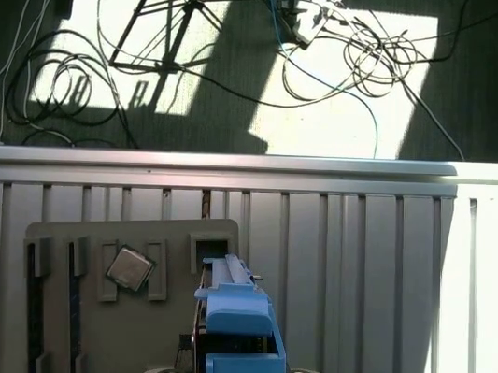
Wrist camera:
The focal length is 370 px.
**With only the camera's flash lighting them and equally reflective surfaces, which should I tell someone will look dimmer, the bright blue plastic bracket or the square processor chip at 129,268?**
the square processor chip

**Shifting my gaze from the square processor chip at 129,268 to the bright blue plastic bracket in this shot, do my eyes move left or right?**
right

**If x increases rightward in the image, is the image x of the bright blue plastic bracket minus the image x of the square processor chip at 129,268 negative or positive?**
positive

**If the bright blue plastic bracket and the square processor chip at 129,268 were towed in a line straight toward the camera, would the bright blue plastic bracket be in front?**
yes

